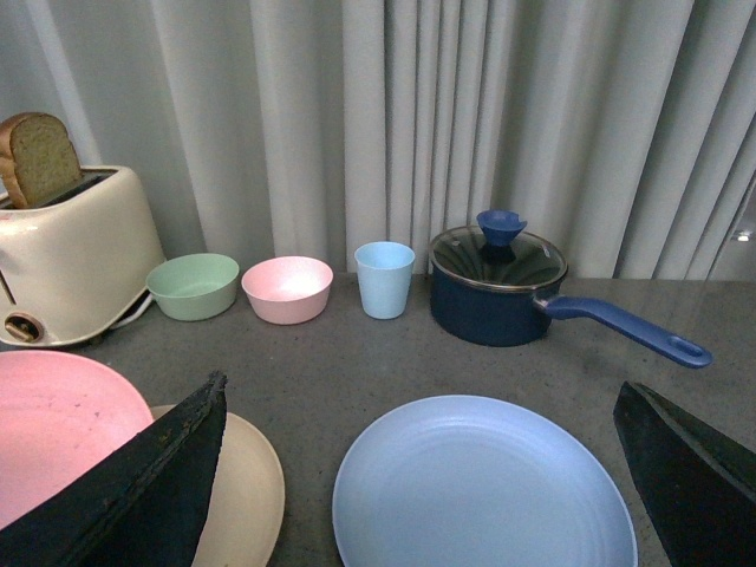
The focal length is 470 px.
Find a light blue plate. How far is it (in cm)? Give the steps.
Pixel: (461, 481)
Edge pixels: (336, 481), (612, 481)
Size in the image = 612 - 336 = 276 px
Physical size ≈ 22.3 cm
Distance = focal length × physical size / size in the image = 470 × 22.3 / 276 = 38.0 cm
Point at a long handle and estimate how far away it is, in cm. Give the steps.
Pixel: (678, 349)
Edge pixels: (548, 299), (712, 357)
Size in the image = √((712 - 548)² + (357 - 299)²) = 174 px
Physical size ≈ 16.3 cm
Distance = focal length × physical size / size in the image = 470 × 16.3 / 174 = 44.0 cm
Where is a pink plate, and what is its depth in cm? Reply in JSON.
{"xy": [69, 410], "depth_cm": 31.2}
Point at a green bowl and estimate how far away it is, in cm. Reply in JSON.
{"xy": [193, 286], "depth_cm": 66.2}
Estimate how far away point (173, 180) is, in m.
0.696
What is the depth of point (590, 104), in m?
0.628
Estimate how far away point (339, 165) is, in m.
0.677
